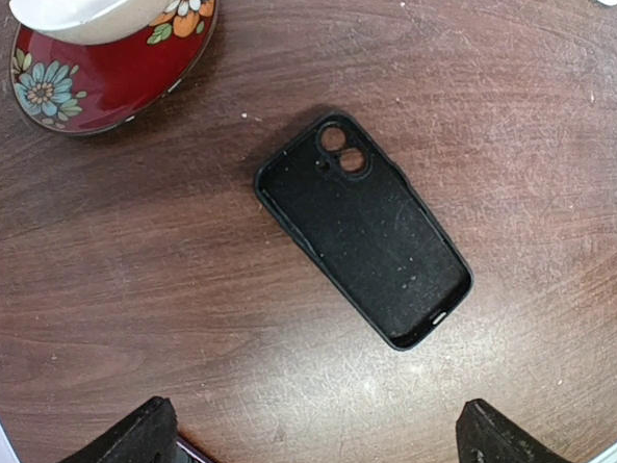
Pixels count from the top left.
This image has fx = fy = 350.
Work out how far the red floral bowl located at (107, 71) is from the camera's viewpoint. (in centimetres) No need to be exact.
Roughly 19 cm from the viewpoint.

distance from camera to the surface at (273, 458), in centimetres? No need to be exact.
Its depth is about 22 cm.

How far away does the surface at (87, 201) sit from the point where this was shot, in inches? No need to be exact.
8 in, roughly.

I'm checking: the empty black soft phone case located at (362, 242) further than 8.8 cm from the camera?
Yes

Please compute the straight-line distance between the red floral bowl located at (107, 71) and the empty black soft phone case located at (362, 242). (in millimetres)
About 202 mm apart.

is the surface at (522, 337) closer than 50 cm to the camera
Yes

